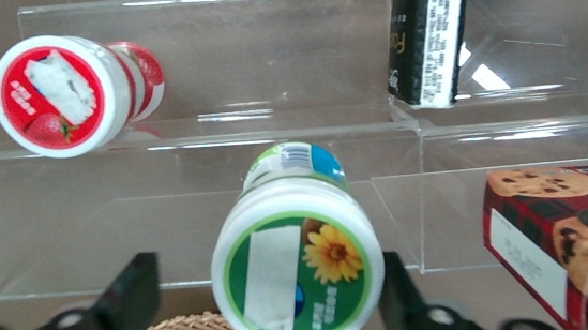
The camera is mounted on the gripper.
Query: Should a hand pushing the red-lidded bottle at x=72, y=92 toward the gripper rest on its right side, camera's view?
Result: no
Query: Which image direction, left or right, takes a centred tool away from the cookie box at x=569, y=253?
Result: left
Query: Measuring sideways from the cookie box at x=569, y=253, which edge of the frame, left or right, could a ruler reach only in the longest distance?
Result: left
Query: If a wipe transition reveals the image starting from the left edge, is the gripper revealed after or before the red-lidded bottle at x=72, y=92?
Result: after
